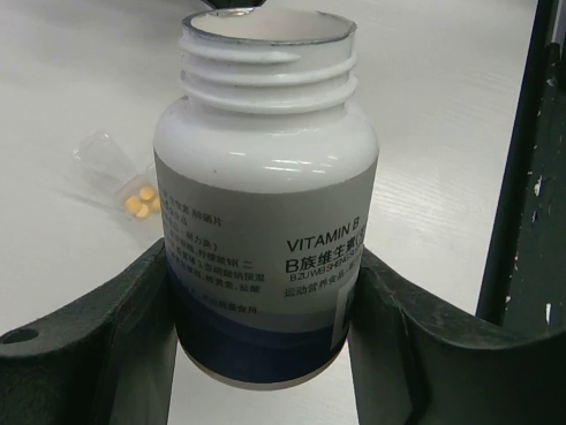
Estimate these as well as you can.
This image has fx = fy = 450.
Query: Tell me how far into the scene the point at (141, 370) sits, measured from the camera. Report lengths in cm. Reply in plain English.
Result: The camera is separated from the point at (141, 370) by 9.7 cm.
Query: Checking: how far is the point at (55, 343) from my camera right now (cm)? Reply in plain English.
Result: The distance from the camera to the point at (55, 343) is 6.8 cm.
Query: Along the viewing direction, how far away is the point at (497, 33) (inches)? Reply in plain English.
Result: From where the picture was taken, the point at (497, 33) is about 14.9 in away.
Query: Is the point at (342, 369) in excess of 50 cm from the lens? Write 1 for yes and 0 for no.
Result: 0
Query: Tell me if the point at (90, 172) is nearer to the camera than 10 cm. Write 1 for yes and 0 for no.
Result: 0
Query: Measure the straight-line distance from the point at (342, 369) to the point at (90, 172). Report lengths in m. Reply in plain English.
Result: The vector from the point at (342, 369) to the point at (90, 172) has a length of 0.228 m.
